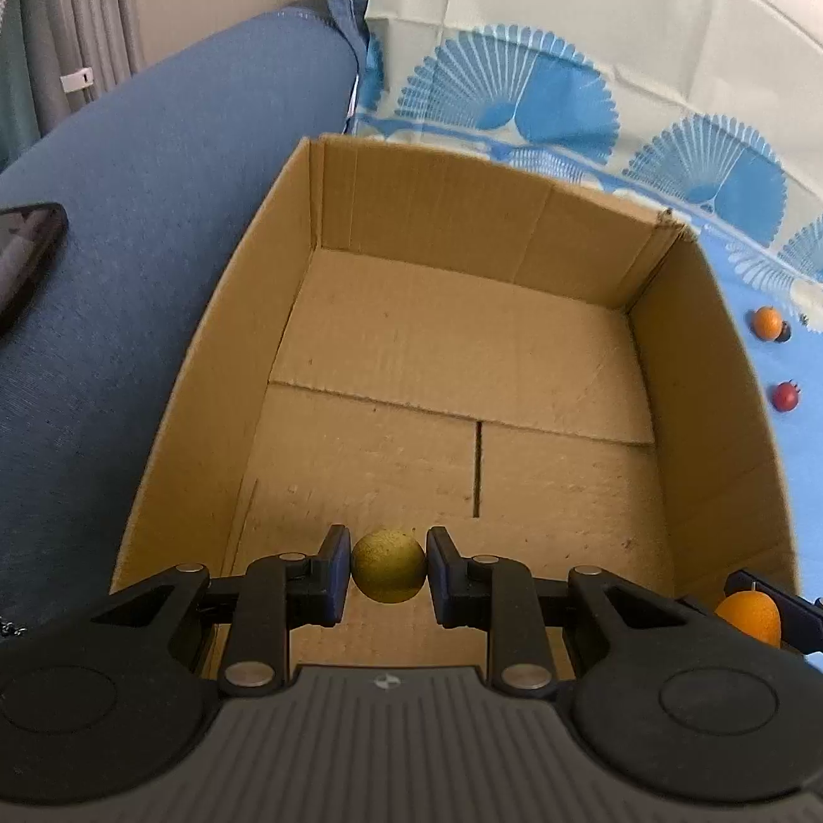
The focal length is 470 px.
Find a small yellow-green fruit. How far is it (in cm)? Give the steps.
Location: (388, 561)
Endpoints: (388, 530), (388, 603)
Apparent span = 603 - 530 = 73 px
Real span ~ 2.2 cm
Distance = focal length * real span / apparent span = 470 * 2.2 / 73 = 14.2 cm
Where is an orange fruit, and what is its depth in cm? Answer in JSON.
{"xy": [753, 613], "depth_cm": 12.6}
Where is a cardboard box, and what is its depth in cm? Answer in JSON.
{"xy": [507, 358], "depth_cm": 32.3}
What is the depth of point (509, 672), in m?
0.060
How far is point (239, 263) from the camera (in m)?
0.204
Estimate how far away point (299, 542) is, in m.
0.244
